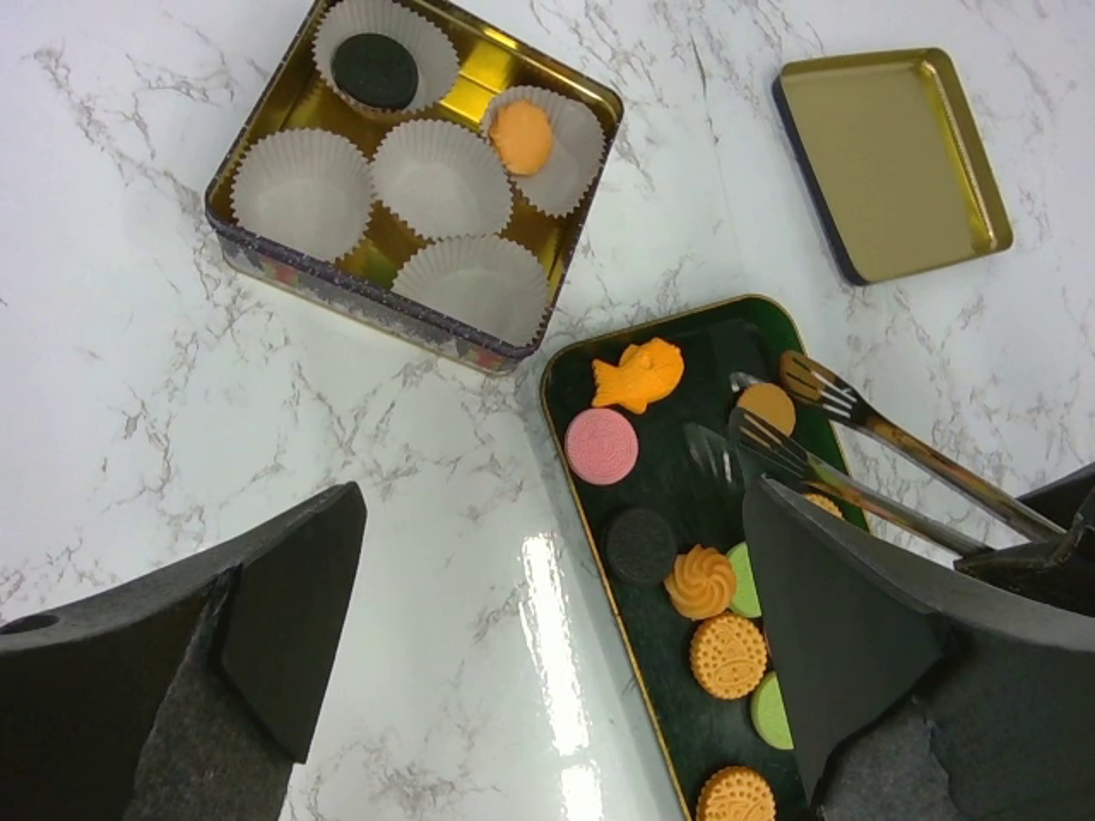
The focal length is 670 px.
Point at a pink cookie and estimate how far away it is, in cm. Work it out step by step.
Position in the image: (603, 443)
Endpoints: (601, 409), (601, 484)
Size in the image = 484 - 409 = 75 px
Physical size ≈ 4.3 cm
Distance = focal length × physical size / size in the image = 670 × 4.3 / 75 = 38.4 cm
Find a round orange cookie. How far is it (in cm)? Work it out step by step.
Position in the image: (728, 642)
Endpoints: (728, 613), (728, 698)
Size in the image = 698 - 613 = 85 px
Physical size ≈ 4.7 cm
Distance = focal length × physical size / size in the image = 670 × 4.7 / 85 = 37.0 cm
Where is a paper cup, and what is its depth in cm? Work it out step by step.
Position in the image: (301, 189)
Endpoints: (241, 161), (368, 213)
Size in the image = √((368 - 241)² + (213 - 161)²) = 137 px
Physical size ≈ 6.6 cm
Distance = focal length × physical size / size in the image = 670 × 6.6 / 137 = 32.3 cm
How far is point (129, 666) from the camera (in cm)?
7.0
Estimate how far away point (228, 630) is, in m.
0.090
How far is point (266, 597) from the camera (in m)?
0.102
